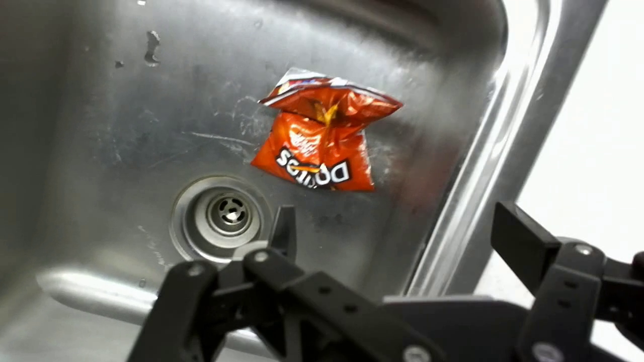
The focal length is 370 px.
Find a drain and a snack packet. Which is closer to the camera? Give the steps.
Drain: at (220, 214), depth ≈ 41.6 cm
Snack packet: at (312, 152), depth ≈ 35.3 cm
Compare the depths: 35.3 < 41.6
Closer to the camera: snack packet
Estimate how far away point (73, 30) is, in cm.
35.7
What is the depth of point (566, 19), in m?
0.254
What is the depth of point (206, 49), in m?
0.372
